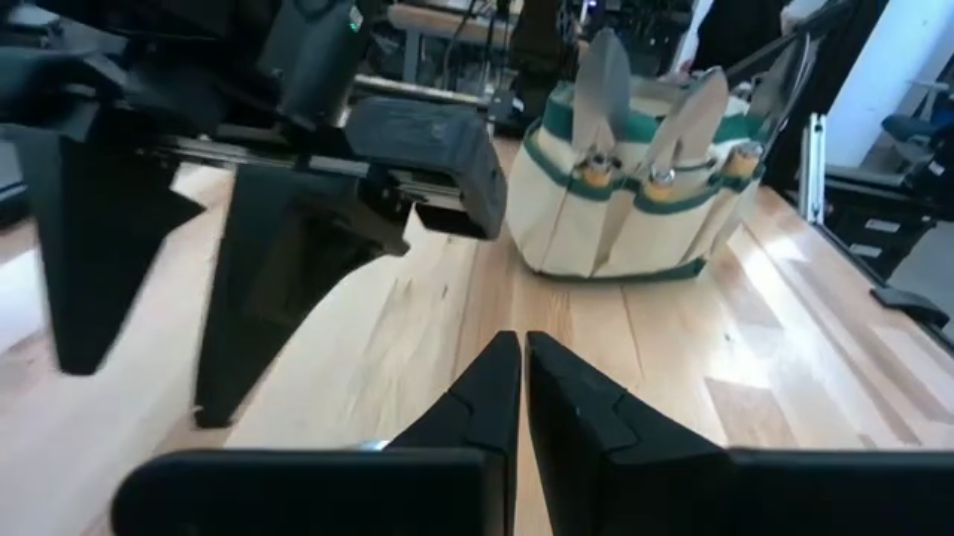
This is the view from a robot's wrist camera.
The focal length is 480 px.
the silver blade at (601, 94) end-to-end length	7.3 centimetres
